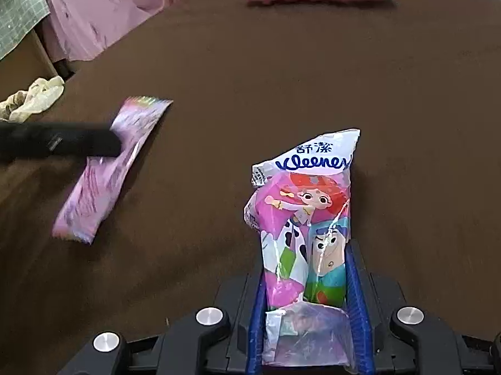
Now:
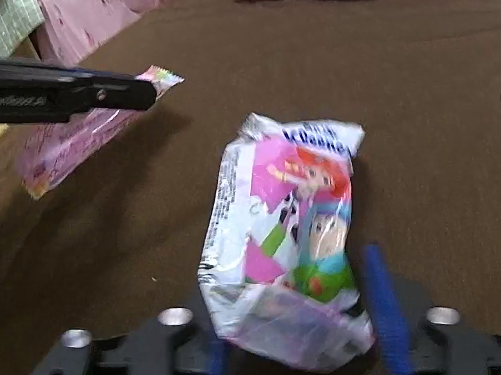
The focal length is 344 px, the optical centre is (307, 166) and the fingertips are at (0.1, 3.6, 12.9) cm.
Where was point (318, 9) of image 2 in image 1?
[334, 16]
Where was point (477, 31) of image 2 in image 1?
[499, 47]
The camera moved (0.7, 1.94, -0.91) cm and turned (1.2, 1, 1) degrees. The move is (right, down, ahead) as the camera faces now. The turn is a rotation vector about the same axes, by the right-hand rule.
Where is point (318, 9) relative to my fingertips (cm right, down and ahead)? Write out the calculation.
Same point in image 1: (334, 16)
Lens distortion: too large to triangulate
Depth by eye: about 29.8 cm
Right of the camera: about 1.0 cm
Down from the camera: about -14.8 cm
From the fingertips = (right, down, depth) - fingertips = (1.0, -14.8, 29.8) - (0.1, 3.6, 12.9) = (0.9, -18.4, 16.9) cm
Would the fingertips close on that exact spot? no
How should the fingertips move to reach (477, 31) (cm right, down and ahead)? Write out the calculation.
Same point in image 1: (499, 47)
Lens distortion: significant, but it mostly cancels in the depth
Without the rotation = (499, 47) rotated by (-1.2, -1, -1) degrees = (488, 53)
Parallax in y = 53 - 31 = 22 px
Pixels from centre = 53 - 166 = -113 px
Depth = (focal length * move down - pixels from centre * move ahead) / parallax = (344 * 1.94 - (-113) * (-0.91)) / 22 = (667.36 - 102.83) / 22 = 564.53 / 22 = 25.7 cm
Right of the camera: about 15.0 cm
Down from the camera: about -11.8 cm
From the fingertips = (right, down, depth) - fingertips = (15.0, -11.8, 25.7) - (0.1, 3.6, 12.9) = (14.9, -15.4, 12.8) cm
Would the fingertips close on that exact spot? no
